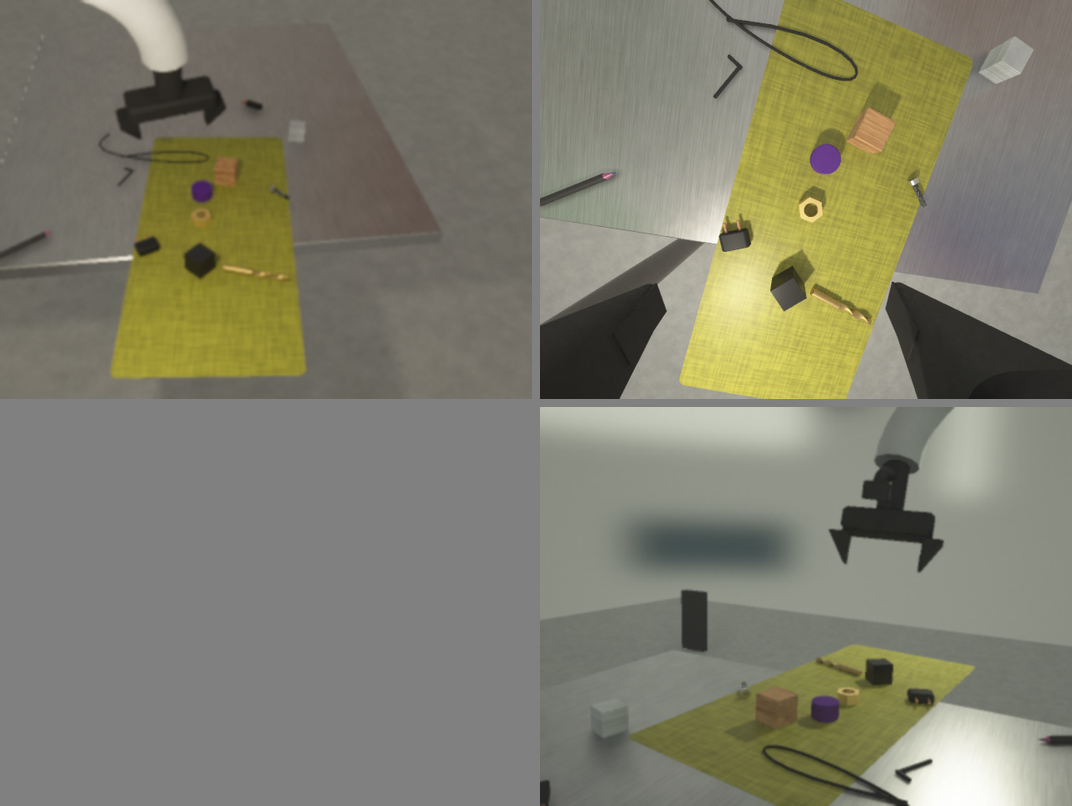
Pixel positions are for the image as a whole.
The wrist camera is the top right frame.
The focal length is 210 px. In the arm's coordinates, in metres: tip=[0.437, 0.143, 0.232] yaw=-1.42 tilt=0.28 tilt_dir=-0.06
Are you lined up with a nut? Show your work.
Nut: at (815, 213)
Where the gripper would land: (784, 210)
Gap right in the image ≈ 0.046 m
Gap up in the image ≈ -0.003 m
Image right, in the arm's axes = (cos(yaw), sin(yaw)) = (cos(-1.42), sin(-1.42)) = (0.150, -0.989)
Image up, in the arm's axes = (-sin(yaw), cos(yaw)) = (0.989, 0.150)
Move = gap right × image right + gap up × image up = 0.046 × (0.150, -0.989) + (-0.003) × (0.989, 0.150) = (0.004, -0.046) m
Goal = tip + move = (0.437, 0.143) + (0.004, -0.046) = (0.441, 0.097) m
Length of the move = √(0.004² + (-0.046)²) = 0.046 m
Lined up (within 0.02 m)? 0.046 ≥ 0.02, so no
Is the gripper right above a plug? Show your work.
Plug: at (734, 239)
Where the gripper would land: (784, 210)
Gap right in the image ≈ -0.067 m
Gap up in the image ≈ -0.037 m
Image right, in the arm's axes = (cos(yaw), sin(yaw)) = (cos(-1.42), sin(-1.42)) = (0.150, -0.989)
Image up, in the arm's axes = (-sin(yaw), cos(yaw)) = (0.989, 0.150)
Move = gap right × image right + gap up × image up = -0.067 × (0.150, -0.989) + (-0.037) × (0.989, 0.150) = (-0.047, 0.061) m
Goal = tip + move = (0.437, 0.143) + (-0.047, 0.061) = (0.390, 0.204) m
Length of the move = √((-0.047)² + 0.061²) = 0.077 m
Lined up (within 0.02 m)? 0.077 ≥ 0.02, so no
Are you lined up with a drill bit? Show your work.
Drill bit: at (838, 305)
Where the gripper would land: (784, 210)
Gap right in the image ≈ 0.086 m
Gap up in the image ≈ -0.150 m
Image right, in the arm's axes = (cos(yaw), sin(yaw)) = (cos(-1.42), sin(-1.42)) = (0.150, -0.989)
Image up, in the arm's axes = (-sin(yaw), cos(yaw)) = (0.989, 0.150)
Move = gap right × image right + gap up × image up = 0.086 × (0.150, -0.989) + (-0.150) × (0.989, 0.150) = (-0.135, -0.108) m
Goal = tip + move = (0.437, 0.143) + (-0.135, -0.108) = (0.302, 0.035) m
Length of the move = √((-0.135)² + (-0.108)²) = 0.173 m
Lined up (within 0.02 m)? 0.173 ≥ 0.02, so no
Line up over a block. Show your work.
Block: at (787, 288)
Where the gripper would land: (784, 210)
Gap right in the image ≈ 0.007 m
Gap up in the image ≈ -0.103 m
Image right, in the arm's axes = (cos(yaw), sin(yaw)) = (cos(-1.42), sin(-1.42)) = (0.150, -0.989)
Image up, in the arm's axes = (-sin(yaw), cos(yaw)) = (0.989, 0.150)
Move = gap right × image right + gap up × image up = 0.007 × (0.150, -0.989) + (-0.103) × (0.989, 0.150) = (-0.101, -0.022) m
Goal = tip + move = (0.437, 0.143) + (-0.101, -0.022) = (0.336, 0.121) m
Length of the move = √((-0.101)² + (-0.022)²) = 0.103 m
Lined up before moving (within 0.02 m)? 0.103 ≥ 0.02, so no
